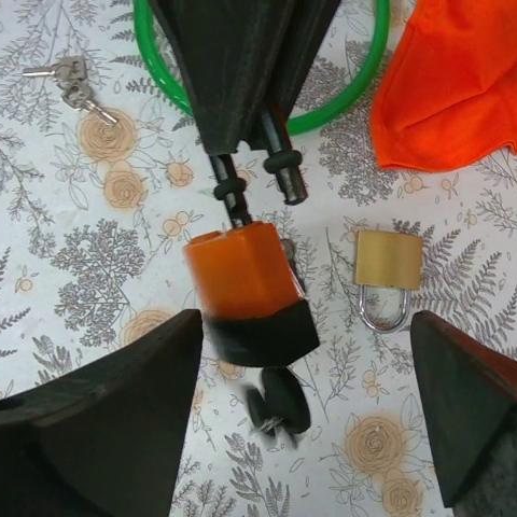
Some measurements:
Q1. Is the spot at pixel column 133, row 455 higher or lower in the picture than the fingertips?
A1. Lower

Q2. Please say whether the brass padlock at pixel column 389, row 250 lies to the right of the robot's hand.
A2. Yes

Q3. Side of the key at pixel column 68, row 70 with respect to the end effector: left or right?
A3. Left

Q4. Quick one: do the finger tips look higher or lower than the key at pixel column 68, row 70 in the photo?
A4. Lower

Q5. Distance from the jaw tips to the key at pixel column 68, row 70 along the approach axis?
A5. 233 mm

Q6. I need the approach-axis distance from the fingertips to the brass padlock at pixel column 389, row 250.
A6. 136 mm

